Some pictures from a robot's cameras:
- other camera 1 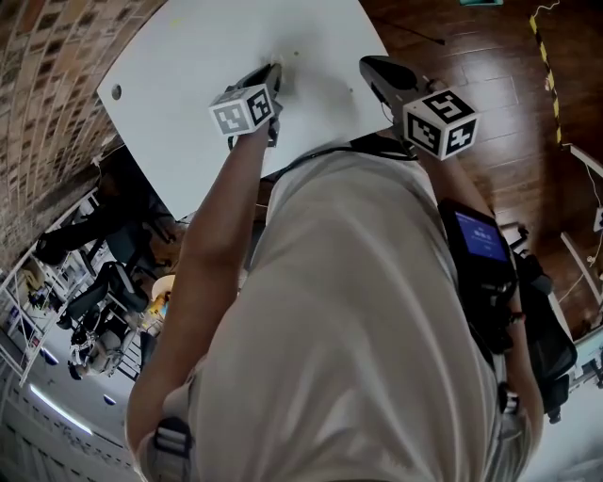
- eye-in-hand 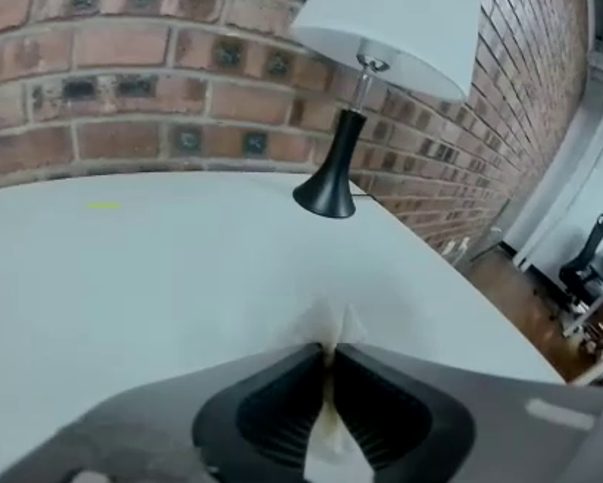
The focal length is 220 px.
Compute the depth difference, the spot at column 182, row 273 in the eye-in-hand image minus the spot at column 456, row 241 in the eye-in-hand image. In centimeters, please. -94.3 cm.
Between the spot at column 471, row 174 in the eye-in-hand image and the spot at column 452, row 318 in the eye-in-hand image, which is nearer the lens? The spot at column 452, row 318 in the eye-in-hand image.
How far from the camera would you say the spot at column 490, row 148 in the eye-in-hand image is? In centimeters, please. 66.3 cm.
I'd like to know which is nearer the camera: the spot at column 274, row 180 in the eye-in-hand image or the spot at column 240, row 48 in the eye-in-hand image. The spot at column 240, row 48 in the eye-in-hand image.
